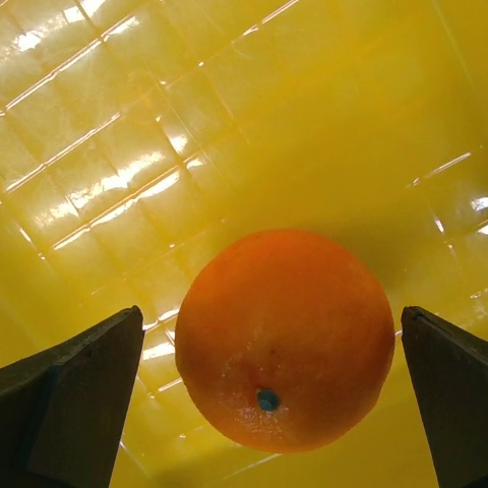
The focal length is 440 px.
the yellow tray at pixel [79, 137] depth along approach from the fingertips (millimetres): 69
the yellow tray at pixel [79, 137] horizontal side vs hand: left
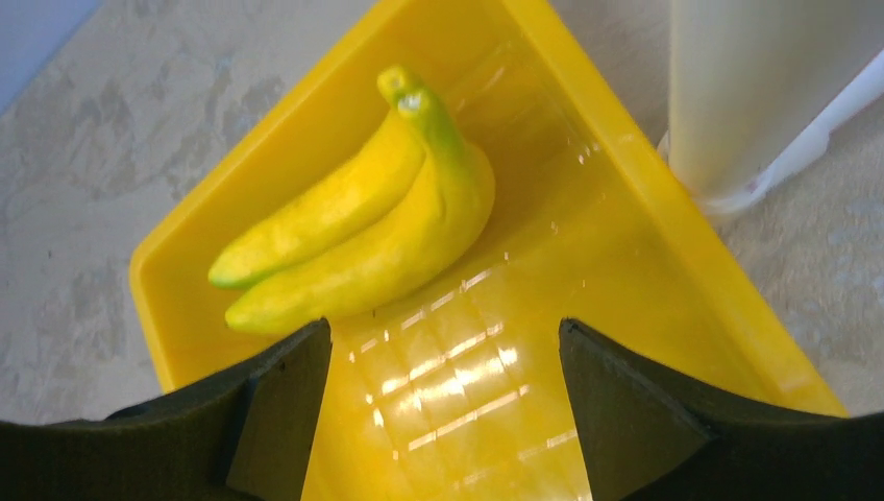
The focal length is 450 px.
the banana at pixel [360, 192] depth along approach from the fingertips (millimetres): 78
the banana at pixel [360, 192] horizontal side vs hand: left
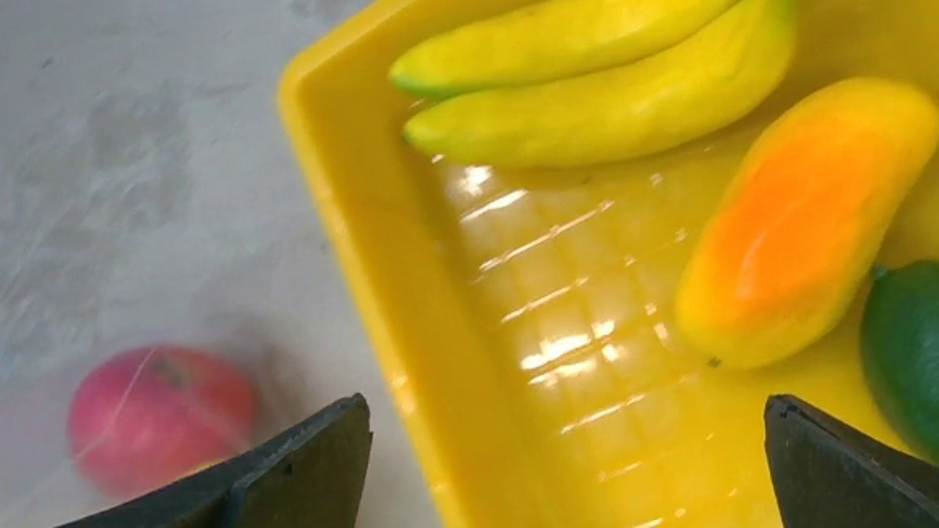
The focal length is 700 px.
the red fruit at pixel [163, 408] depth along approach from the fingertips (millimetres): 95
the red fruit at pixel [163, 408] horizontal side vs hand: left
